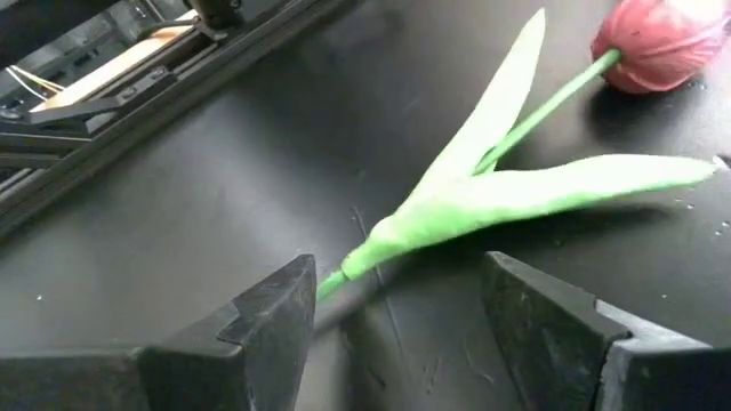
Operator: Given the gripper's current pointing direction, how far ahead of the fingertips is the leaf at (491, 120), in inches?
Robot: Approx. 1.4 inches.
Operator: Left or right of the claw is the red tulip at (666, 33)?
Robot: I'm going with right.
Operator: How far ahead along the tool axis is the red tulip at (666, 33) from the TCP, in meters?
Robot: Still 0.033 meters.
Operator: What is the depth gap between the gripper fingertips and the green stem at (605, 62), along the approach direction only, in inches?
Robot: 1.5 inches ahead.
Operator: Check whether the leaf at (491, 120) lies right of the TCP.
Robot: yes
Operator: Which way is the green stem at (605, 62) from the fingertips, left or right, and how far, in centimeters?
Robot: Something like 6.9 centimeters to the right.
